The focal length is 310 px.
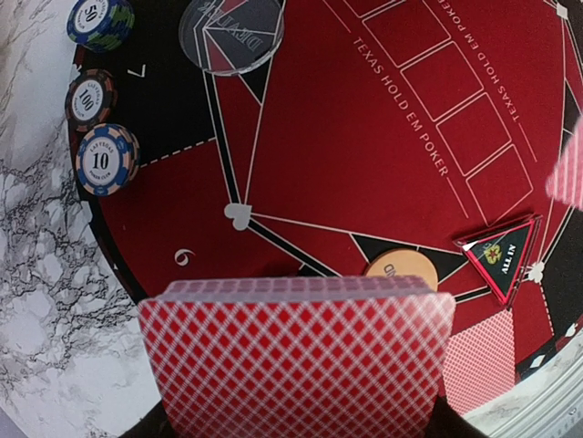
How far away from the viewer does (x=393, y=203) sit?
168mm

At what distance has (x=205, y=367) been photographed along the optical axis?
56 millimetres

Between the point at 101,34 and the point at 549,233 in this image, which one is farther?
the point at 549,233

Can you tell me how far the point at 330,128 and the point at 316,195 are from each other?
0.038m

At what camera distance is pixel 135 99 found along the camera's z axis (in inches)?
6.24

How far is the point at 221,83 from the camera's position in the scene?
0.157 m

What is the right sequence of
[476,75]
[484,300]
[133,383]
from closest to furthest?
1. [476,75]
2. [484,300]
3. [133,383]

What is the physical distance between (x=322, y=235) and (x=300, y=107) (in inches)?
2.84

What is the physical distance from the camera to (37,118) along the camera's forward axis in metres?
0.162

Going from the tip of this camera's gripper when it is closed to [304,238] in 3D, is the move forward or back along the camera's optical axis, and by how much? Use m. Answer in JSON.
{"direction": "forward", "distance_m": 0.079}

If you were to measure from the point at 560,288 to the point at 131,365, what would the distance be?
1.106 feet

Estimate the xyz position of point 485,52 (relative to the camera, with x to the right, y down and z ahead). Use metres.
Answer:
(0.120, -0.109, 0.149)

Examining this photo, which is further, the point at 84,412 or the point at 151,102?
the point at 84,412

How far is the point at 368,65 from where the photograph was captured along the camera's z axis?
0.154 m

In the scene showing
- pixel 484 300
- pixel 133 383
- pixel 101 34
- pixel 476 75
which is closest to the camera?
pixel 101 34

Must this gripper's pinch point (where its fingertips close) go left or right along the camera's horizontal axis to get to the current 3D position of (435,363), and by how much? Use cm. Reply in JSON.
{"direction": "right", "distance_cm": 2.8}

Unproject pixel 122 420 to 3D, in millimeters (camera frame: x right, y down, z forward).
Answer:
(-157, 175, 207)

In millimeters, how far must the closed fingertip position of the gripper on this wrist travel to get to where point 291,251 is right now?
89

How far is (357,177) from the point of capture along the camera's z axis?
166 millimetres

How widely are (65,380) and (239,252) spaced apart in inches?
8.77

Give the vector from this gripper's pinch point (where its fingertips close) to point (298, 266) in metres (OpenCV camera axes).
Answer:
(0.000, -0.029, 0.082)

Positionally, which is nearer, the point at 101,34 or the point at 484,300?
the point at 101,34

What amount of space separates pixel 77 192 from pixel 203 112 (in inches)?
4.09

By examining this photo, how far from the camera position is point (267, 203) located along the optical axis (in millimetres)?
169

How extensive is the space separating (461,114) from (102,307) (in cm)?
27.0

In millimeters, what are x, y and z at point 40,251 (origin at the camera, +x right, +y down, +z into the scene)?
(-198, 20, 180)

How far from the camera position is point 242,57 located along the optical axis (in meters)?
0.149
